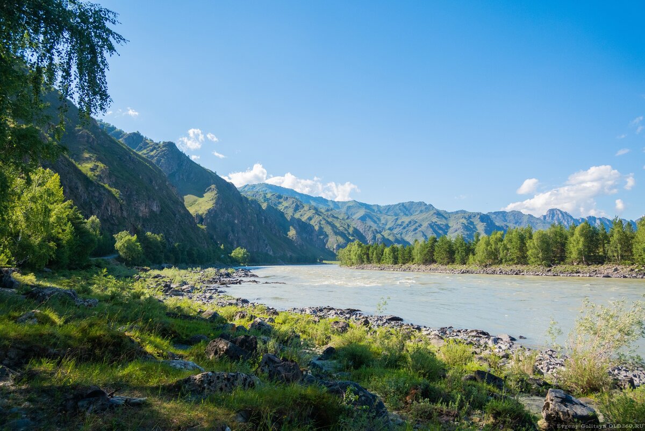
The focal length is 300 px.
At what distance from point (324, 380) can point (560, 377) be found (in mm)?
9195

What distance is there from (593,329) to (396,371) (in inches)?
296

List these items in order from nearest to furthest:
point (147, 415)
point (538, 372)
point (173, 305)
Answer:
point (147, 415), point (538, 372), point (173, 305)

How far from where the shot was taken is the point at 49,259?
3519 cm

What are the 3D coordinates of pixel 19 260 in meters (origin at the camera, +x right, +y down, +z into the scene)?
(-27.46, 4.09, 27.47)

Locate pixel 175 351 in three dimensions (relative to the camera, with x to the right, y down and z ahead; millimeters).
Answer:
(-5110, 4709, 10531)

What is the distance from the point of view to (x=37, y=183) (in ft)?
96.0

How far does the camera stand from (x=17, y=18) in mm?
9570

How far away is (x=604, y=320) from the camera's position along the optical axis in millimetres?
11172

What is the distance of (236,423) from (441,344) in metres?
15.3

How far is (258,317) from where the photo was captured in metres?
21.9

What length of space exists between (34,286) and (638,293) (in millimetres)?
62460

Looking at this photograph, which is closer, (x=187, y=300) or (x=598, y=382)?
(x=598, y=382)

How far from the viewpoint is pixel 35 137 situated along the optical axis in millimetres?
12109

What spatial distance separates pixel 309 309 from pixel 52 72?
2568 cm

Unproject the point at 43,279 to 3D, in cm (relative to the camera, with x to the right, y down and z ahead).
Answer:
(-2304, 528, 2500)

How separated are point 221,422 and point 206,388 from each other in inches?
56.2

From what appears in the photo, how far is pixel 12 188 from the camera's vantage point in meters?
16.7

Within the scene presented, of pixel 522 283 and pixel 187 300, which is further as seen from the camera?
pixel 522 283

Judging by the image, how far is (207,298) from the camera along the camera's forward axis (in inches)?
1362

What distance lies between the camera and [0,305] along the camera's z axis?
9664 mm

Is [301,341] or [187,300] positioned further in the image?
[187,300]

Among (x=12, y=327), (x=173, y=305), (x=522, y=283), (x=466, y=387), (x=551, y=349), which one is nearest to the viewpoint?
(x=12, y=327)
